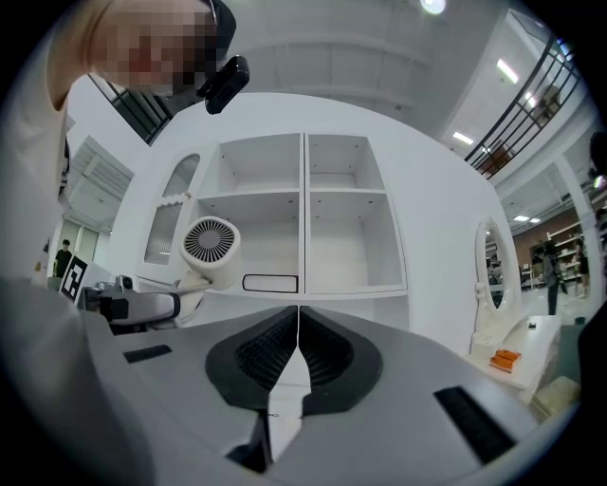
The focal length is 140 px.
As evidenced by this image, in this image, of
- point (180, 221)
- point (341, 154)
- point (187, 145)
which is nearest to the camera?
point (180, 221)

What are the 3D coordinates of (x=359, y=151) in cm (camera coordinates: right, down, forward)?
(27.4, -42.2, 59.5)

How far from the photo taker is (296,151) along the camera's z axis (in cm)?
62.5

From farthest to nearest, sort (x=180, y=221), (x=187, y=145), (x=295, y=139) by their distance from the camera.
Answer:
1. (x=187, y=145)
2. (x=295, y=139)
3. (x=180, y=221)

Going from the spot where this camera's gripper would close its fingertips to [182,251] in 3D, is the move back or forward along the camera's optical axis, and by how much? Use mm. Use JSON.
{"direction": "forward", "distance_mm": 24}

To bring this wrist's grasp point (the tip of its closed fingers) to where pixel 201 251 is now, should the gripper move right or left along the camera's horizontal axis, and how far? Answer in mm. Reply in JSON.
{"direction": "left", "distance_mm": 105}

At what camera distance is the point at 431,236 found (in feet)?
2.051

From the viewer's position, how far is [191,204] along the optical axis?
441 mm

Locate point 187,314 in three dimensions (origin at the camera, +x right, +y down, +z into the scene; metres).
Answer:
(-0.125, 0.081, 0.119)

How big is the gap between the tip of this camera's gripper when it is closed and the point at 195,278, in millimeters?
126

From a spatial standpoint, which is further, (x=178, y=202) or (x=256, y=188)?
(x=256, y=188)

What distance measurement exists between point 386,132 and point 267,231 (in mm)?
1194

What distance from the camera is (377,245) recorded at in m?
0.512

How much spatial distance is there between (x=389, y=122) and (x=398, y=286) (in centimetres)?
141.1

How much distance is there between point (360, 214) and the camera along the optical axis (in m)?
0.577

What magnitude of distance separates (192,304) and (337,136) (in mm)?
710

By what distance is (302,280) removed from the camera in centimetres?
36.8

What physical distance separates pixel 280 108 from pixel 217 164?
980mm

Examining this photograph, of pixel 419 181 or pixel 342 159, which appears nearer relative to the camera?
pixel 342 159

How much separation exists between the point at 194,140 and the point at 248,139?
0.960 meters

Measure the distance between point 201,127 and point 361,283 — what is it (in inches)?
74.05

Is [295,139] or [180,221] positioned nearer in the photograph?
[180,221]

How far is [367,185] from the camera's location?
573 millimetres

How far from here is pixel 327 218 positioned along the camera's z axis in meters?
0.635

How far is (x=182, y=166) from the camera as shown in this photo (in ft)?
1.755

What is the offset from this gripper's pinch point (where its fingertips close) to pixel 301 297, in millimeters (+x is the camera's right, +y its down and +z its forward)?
(3, 98, 249)

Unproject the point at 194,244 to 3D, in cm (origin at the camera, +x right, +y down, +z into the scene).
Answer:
(-12.2, 0.6, 13.9)
